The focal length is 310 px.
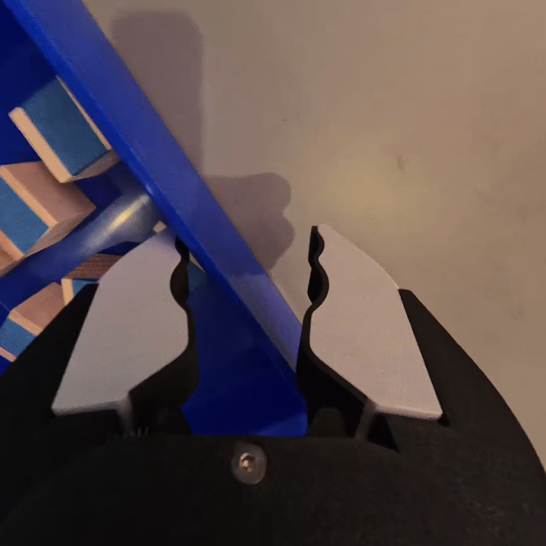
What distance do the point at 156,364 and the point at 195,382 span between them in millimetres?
13

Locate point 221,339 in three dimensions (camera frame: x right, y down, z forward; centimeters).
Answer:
(-4.0, 4.9, 23.5)

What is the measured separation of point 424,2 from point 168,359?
203mm

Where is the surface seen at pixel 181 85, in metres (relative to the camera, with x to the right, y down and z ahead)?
(-0.053, -0.108, 0.166)

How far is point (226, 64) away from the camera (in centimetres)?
16.2

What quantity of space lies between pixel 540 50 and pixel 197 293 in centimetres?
23.9

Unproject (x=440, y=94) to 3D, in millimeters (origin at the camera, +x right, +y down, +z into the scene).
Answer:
(91, -98, 169)

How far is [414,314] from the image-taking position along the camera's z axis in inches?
3.48

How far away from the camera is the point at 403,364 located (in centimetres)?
7.5

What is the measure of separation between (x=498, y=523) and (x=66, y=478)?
0.215 ft

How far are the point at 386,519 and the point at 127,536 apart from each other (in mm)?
36

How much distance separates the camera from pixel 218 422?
23.4cm

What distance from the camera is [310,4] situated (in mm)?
151

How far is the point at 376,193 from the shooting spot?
0.630ft

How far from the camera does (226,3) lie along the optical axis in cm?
15.1

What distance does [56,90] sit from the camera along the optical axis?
132 mm

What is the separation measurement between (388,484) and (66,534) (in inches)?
1.82

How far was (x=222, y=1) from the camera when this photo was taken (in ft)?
0.49
